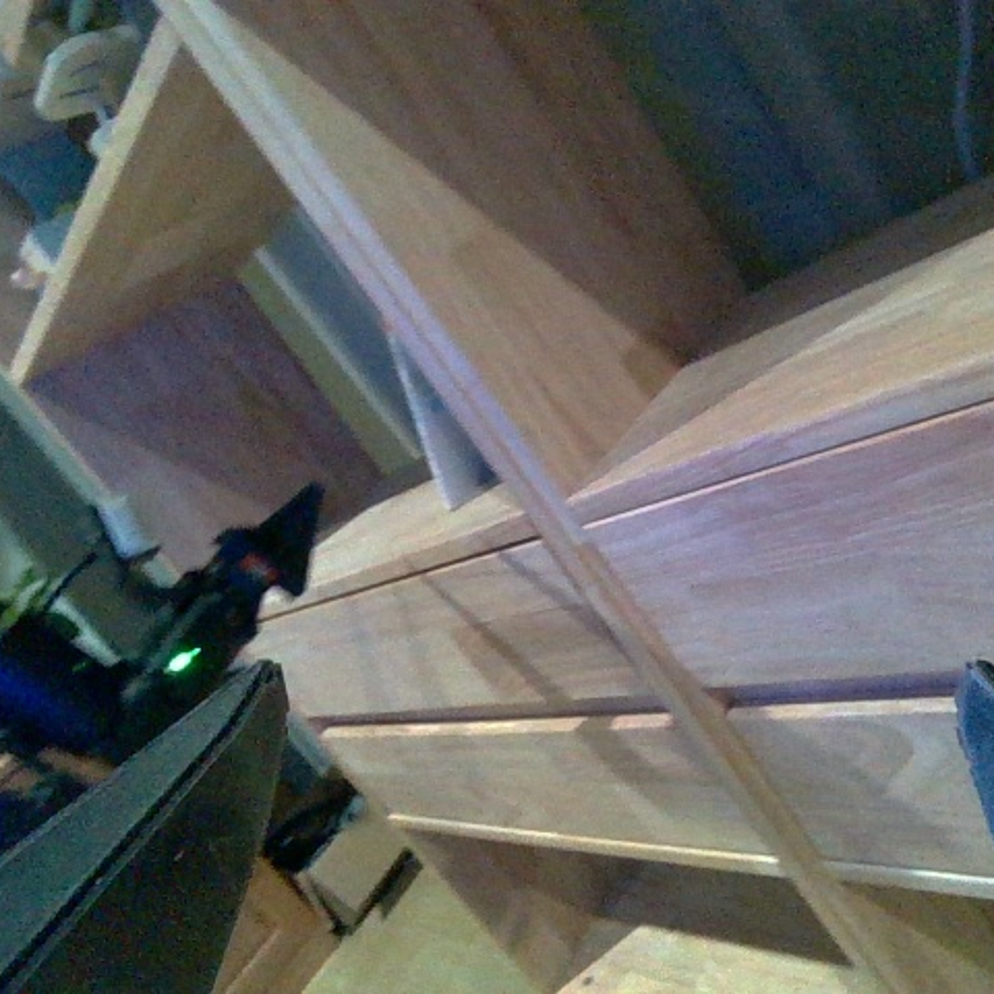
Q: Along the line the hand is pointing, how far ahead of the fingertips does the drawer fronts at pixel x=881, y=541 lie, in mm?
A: 236 mm
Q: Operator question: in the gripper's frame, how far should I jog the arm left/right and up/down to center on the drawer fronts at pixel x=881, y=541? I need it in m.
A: 0.141 m right and 0.129 m down
